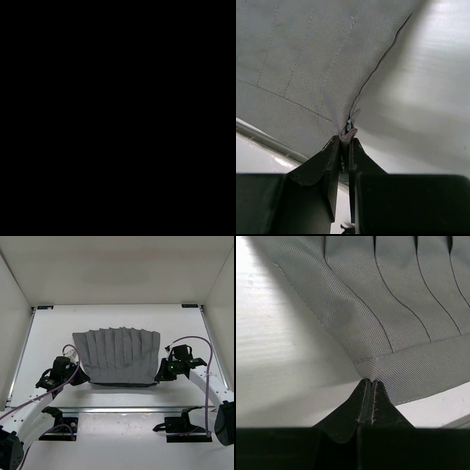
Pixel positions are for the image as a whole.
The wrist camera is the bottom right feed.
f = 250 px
What's nearer the camera in this picture, point <367, 240> or the clothing at <450, 298>?
point <367, 240>
Need depth of point <393, 423> from the camera.
3.2 inches
Find the distance between point <367, 273> and the camera.
7.6 inches
Quick sanity check: point <451, 245> more than 4.5 inches out from the camera?
yes
Let me know whether point <358, 377> is farther from the camera than 15 inches.
no
how far apart the clothing at <450, 298> and point <299, 345>
6.0 inches
If I'm looking through this camera, how far away is point <299, 345>?
8.0 inches
distance camera point <432, 276>
9.1 inches
